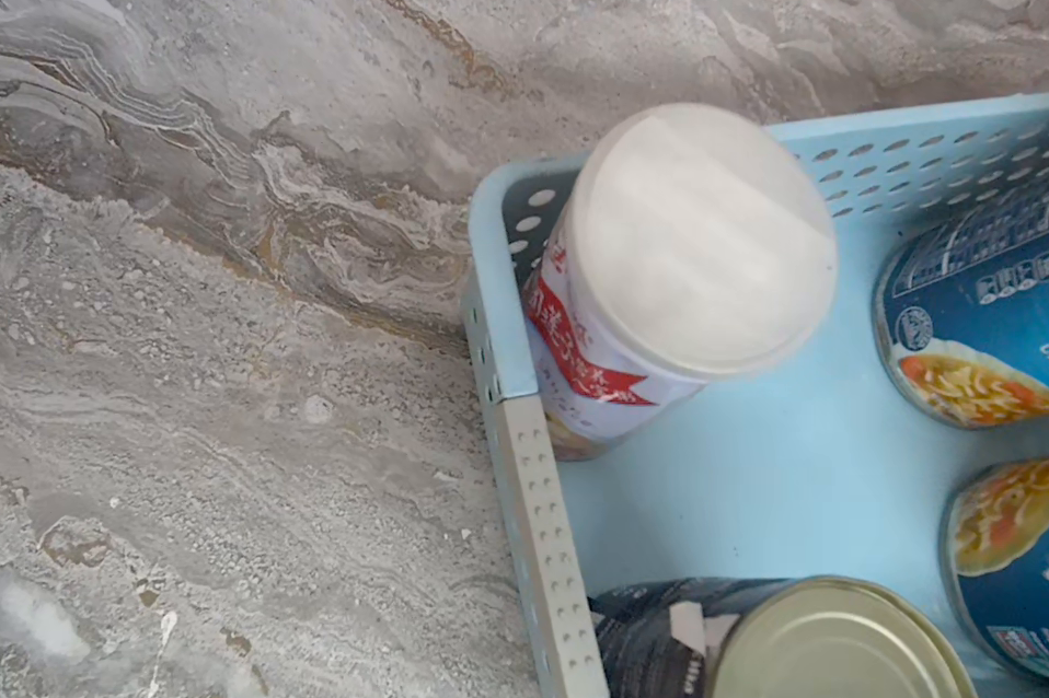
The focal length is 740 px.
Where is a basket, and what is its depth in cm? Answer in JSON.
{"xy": [795, 473], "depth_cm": 29.8}
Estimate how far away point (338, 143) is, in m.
0.295
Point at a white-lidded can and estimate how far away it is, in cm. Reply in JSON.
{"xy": [678, 290], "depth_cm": 17.0}
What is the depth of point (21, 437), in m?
0.253
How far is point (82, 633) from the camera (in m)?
0.244
